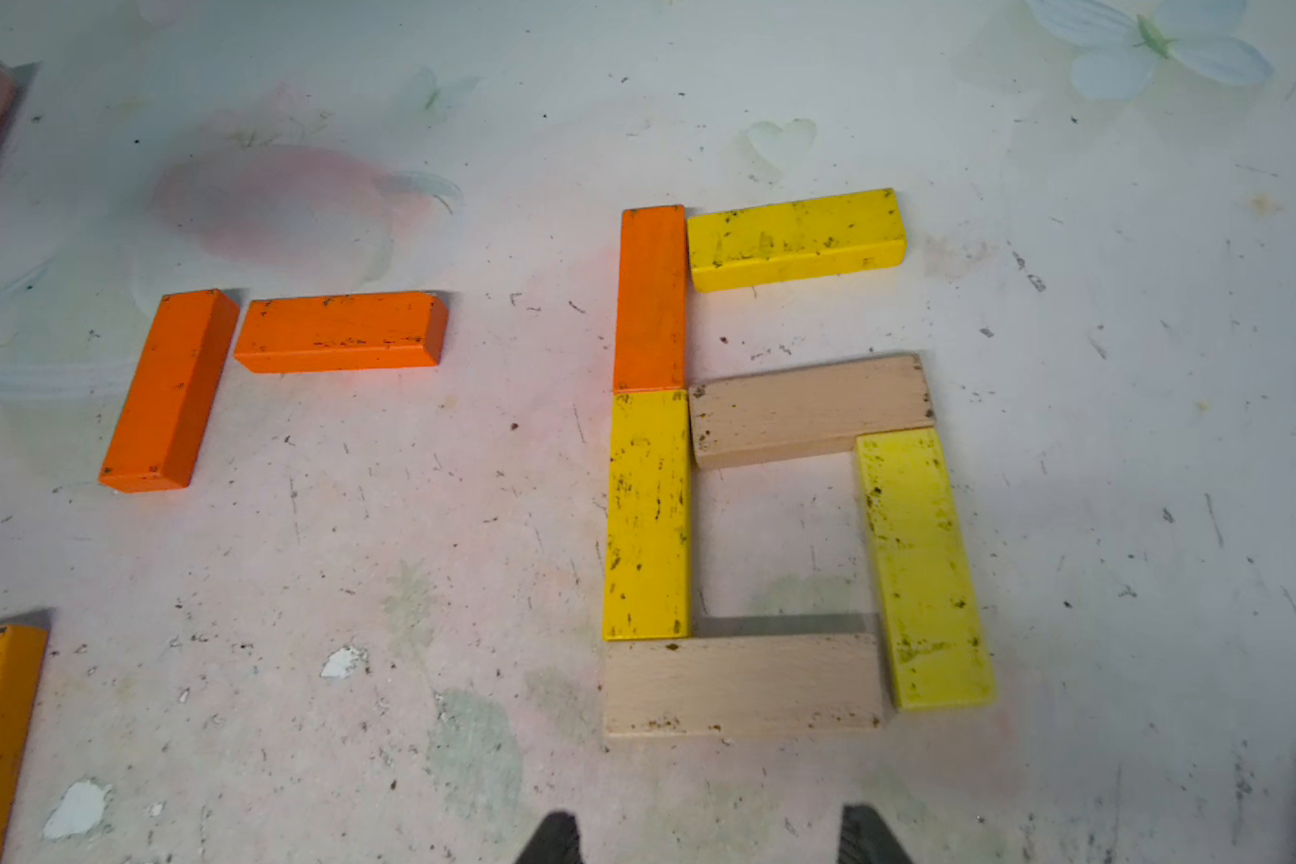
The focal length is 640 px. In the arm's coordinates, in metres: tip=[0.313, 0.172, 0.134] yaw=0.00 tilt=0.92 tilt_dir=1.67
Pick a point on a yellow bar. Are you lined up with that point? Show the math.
Yellow bar: pixel (914, 534)
Where the gripper would land if it went straight down: (743, 817)
Offset right in the image: about 0.062 m
Offset up in the image: about 0.081 m
Image right, in the arm's axes = (cos(yaw), sin(yaw)) = (cos(0.00), sin(0.00)) = (1.000, 0.000)
Image up, in the arm's axes = (-sin(yaw), cos(yaw)) = (0.000, 1.000)
Move = offset right * image right + offset up * image up = 0.062 * (1.000, 0.000) + 0.081 * (0.000, 1.000) = (0.062, 0.081) m
New position = tip + move = (0.313, 0.172) + (0.062, 0.081) = (0.375, 0.253) m
Length of the move = sqrt(0.062^2 + 0.081^2) = 0.102 m
Lined up (within 0.02 m)? 0.102 >= 0.02, so no
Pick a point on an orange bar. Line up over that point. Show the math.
Orange bar: pixel (377, 329)
Where the gripper would land if it went straight down: (743, 817)
Offset right in the image: about -0.154 m
Offset up in the image: about 0.177 m
Image right, in the arm's axes = (cos(yaw), sin(yaw)) = (cos(0.00), sin(0.00)) = (1.000, 0.000)
Image up, in the arm's axes = (-sin(yaw), cos(yaw)) = (0.000, 1.000)
Move = offset right * image right + offset up * image up = -0.154 * (1.000, 0.000) + 0.177 * (0.000, 1.000) = (-0.154, 0.177) m
New position = tip + move = (0.313, 0.172) + (-0.154, 0.177) = (0.159, 0.349) m
Length of the move = sqrt((-0.154)^2 + 0.177^2) = 0.235 m
Already lined up (within 0.02 m)? 0.235 >= 0.02, so no
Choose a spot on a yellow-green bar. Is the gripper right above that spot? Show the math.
Yellow-green bar: pixel (649, 459)
Where the gripper would land if it went straight down: (743, 817)
Offset right in the image: about -0.031 m
Offset up in the image: about 0.111 m
Image right, in the arm's axes = (cos(yaw), sin(yaw)) = (cos(0.00), sin(0.00)) = (1.000, 0.000)
Image up, in the arm's axes = (-sin(yaw), cos(yaw)) = (0.000, 1.000)
Move = offset right * image right + offset up * image up = -0.031 * (1.000, 0.000) + 0.111 * (0.000, 1.000) = (-0.031, 0.111) m
New position = tip + move = (0.313, 0.172) + (-0.031, 0.111) = (0.282, 0.283) m
Length of the move = sqrt((-0.031)^2 + 0.111^2) = 0.115 m
Lined up (within 0.02 m)? 0.115 >= 0.02, so no
